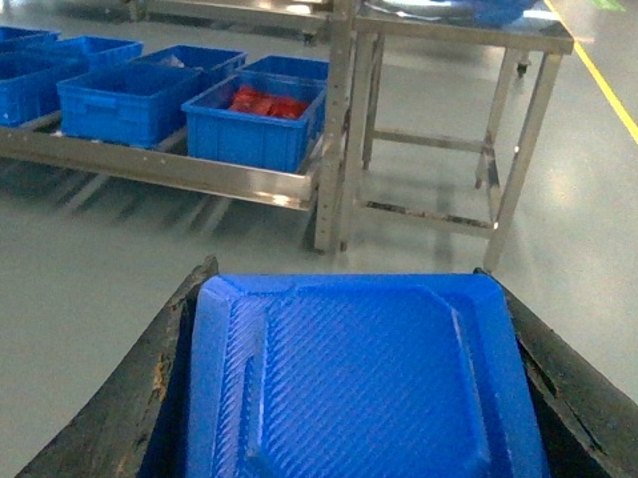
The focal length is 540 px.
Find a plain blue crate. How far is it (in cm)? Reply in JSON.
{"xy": [223, 135], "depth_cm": 153.6}
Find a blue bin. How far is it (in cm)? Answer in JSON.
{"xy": [7, 91], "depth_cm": 164.4}
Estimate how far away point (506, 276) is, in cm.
173.7
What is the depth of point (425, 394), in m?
0.066
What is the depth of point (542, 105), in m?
1.394
